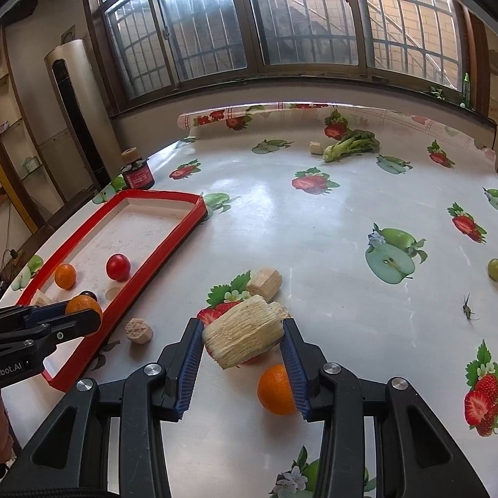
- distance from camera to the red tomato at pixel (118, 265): 25.3 centimetres
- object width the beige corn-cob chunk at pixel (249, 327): 3.7 centimetres
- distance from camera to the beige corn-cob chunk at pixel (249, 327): 11.2 centimetres
